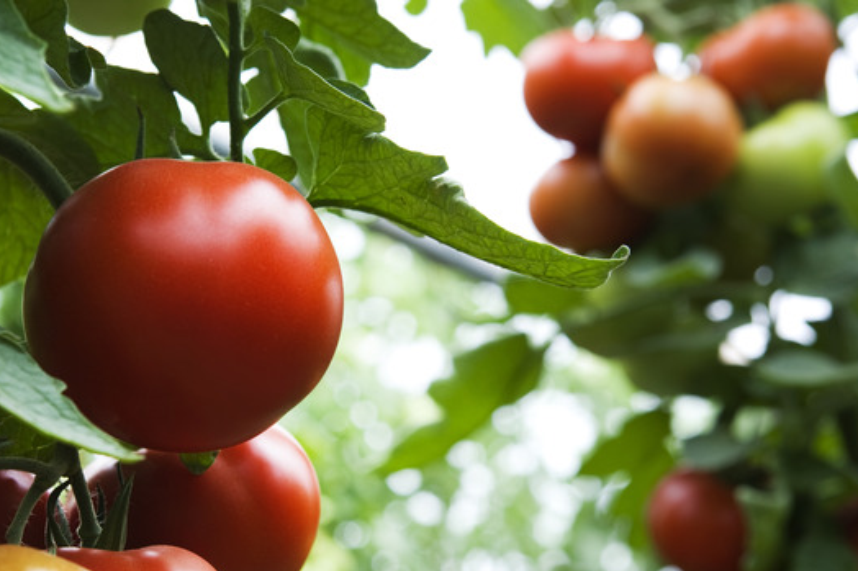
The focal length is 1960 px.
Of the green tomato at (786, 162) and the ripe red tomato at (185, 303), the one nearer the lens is the ripe red tomato.
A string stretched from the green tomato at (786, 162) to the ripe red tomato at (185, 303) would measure 68.8 cm.
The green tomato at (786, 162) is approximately 7.3 cm in width.
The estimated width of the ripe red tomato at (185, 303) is 7.2 cm.
